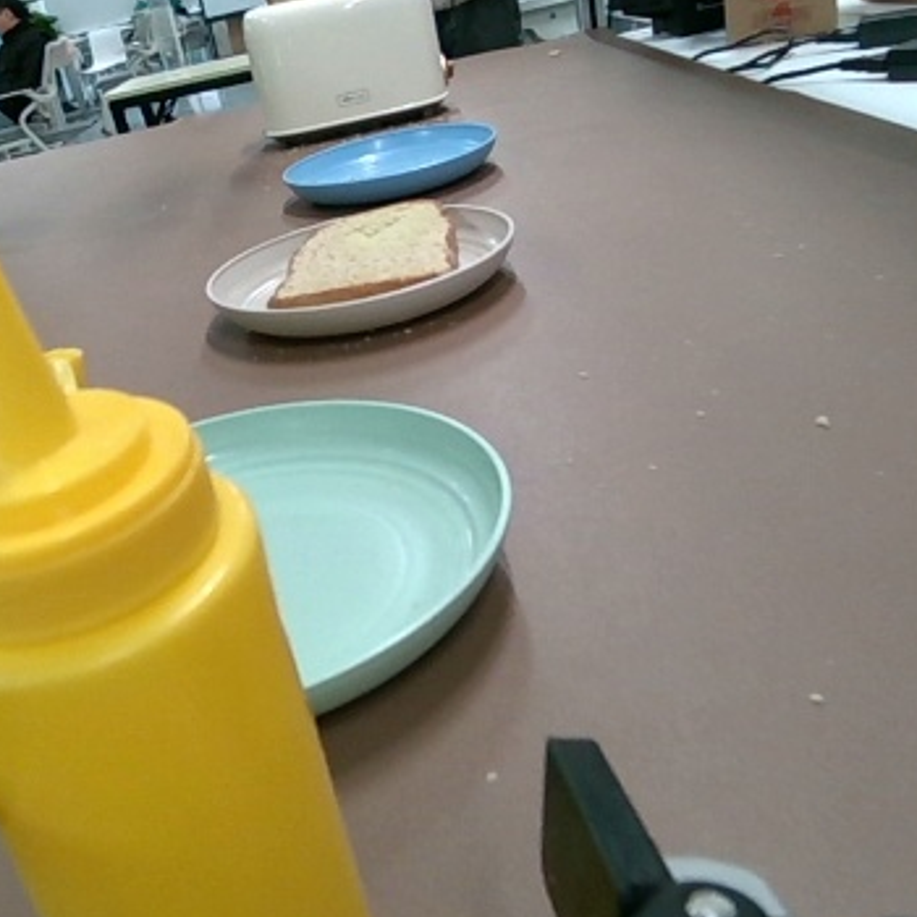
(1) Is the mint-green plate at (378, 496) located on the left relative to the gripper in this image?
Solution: no
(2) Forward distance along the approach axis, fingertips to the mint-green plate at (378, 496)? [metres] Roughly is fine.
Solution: roughly 0.23 metres
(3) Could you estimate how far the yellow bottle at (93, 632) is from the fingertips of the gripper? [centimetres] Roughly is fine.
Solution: roughly 6 centimetres
